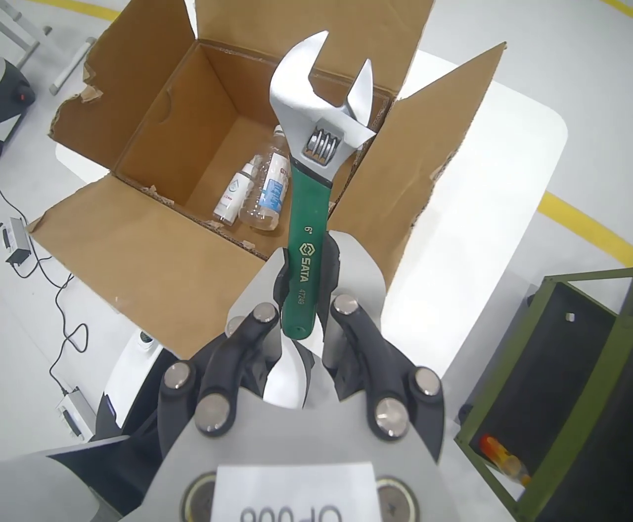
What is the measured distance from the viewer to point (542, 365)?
740mm

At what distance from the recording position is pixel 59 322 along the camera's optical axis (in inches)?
45.05

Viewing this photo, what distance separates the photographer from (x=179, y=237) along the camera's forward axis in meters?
0.263

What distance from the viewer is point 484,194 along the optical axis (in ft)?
1.259

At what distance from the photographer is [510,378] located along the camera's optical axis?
2.461 ft

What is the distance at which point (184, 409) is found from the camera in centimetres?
6.2

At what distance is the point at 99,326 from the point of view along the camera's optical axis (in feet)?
3.642

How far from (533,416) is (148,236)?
121.0cm

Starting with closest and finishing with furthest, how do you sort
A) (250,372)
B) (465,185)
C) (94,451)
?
(250,372) < (465,185) < (94,451)

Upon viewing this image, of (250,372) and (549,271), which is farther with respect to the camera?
(549,271)

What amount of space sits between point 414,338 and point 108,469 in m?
0.819

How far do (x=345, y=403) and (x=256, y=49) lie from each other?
40.0 centimetres

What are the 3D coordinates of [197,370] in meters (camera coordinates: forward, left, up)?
(0.072, 0.034, -0.036)

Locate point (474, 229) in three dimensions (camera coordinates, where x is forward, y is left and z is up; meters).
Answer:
(0.379, -0.277, 0.041)

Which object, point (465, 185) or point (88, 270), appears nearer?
point (88, 270)

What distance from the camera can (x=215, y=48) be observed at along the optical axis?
0.319 meters

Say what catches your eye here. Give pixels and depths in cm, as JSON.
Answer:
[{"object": "wrench", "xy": [316, 143], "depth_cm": 9.8}]

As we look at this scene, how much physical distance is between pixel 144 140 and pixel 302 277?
13.70 inches
